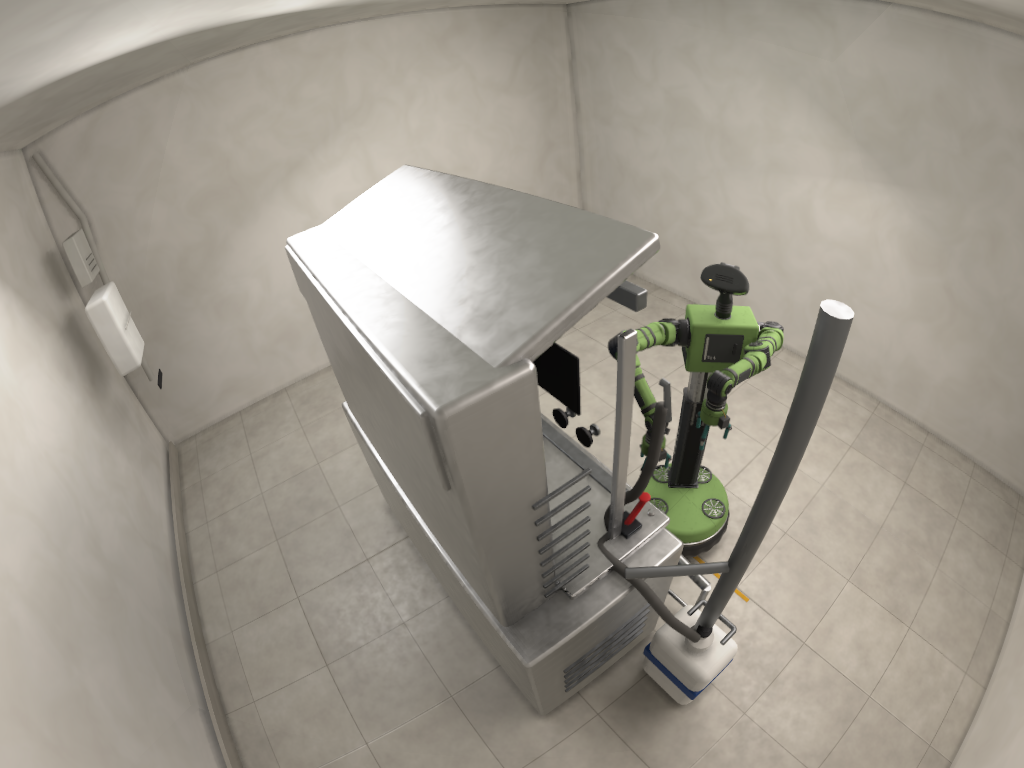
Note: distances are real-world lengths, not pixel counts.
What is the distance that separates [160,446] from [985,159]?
6.510 meters

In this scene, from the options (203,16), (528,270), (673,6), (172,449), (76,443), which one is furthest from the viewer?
(172,449)

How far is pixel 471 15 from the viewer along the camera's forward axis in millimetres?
3345

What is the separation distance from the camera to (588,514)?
1.698m

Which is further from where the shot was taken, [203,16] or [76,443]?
[76,443]

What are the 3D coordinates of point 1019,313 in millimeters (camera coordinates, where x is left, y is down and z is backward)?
(-3291, -457, -1789)

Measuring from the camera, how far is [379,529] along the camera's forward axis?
2.803m

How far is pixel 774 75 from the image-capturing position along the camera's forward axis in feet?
8.560

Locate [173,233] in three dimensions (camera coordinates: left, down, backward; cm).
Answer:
(261.0, -116.0, -289.5)

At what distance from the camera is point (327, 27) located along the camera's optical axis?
278.1 cm

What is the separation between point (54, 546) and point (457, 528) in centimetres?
191.5

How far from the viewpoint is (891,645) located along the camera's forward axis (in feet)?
5.541

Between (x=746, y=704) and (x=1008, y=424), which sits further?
(x=1008, y=424)

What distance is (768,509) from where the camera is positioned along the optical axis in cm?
103.9

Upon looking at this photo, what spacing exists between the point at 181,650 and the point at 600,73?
5702 mm

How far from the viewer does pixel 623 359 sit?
3.605ft

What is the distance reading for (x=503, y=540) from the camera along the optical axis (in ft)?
3.596

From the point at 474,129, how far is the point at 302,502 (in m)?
3.511

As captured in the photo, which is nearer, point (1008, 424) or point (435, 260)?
point (435, 260)

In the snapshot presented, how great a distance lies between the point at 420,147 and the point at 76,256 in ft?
9.583

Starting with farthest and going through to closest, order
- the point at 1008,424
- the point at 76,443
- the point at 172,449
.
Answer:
the point at 172,449 > the point at 1008,424 > the point at 76,443

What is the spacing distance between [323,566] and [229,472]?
137.7 cm

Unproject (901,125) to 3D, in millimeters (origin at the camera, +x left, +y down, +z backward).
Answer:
(-2528, -1677, -2023)
